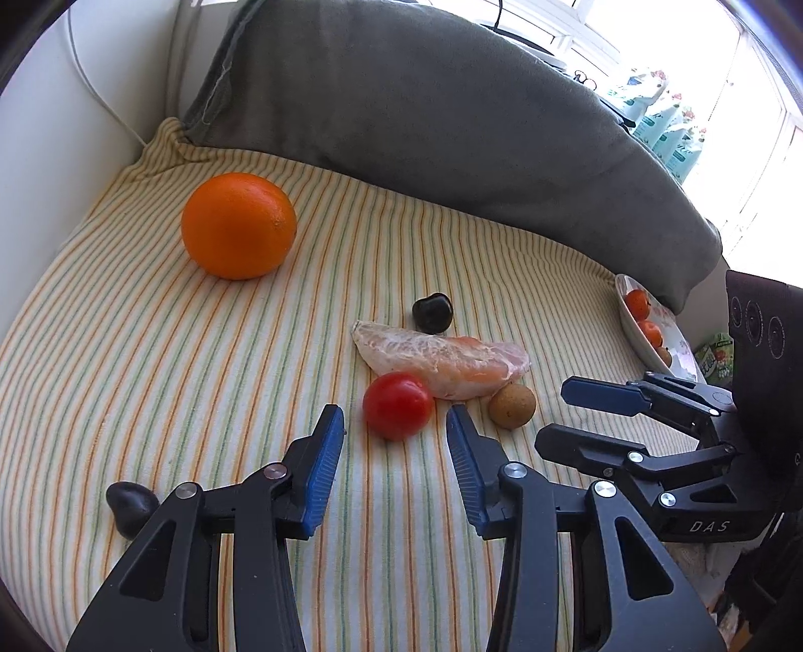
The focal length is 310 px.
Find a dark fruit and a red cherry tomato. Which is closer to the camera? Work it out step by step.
Dark fruit: at (433, 313), depth ≈ 18.0 cm
Red cherry tomato: at (397, 405), depth ≈ 12.8 cm
Depths: 12.8 < 18.0
Answer: red cherry tomato
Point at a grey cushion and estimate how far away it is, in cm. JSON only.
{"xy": [452, 115], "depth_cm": 21.9}
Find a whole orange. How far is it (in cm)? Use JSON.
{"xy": [239, 225], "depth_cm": 14.0}
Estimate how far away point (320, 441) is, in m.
0.092
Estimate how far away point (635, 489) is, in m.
0.079
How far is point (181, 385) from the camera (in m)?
0.116
